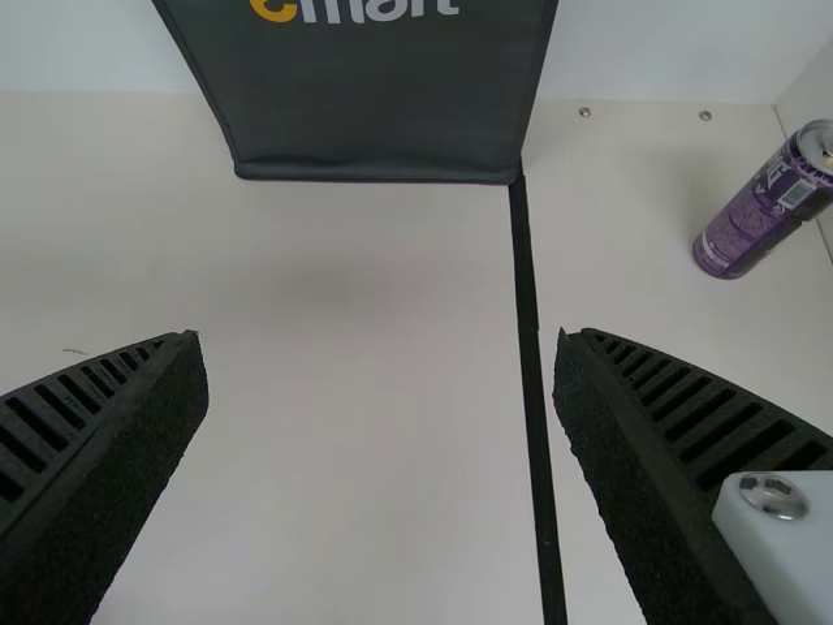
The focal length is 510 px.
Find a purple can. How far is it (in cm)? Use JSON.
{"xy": [760, 215], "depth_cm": 41.6}
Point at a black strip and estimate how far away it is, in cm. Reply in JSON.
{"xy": [527, 313], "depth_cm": 47.9}
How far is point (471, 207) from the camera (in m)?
0.529
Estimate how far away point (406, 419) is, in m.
0.434
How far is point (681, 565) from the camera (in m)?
0.063
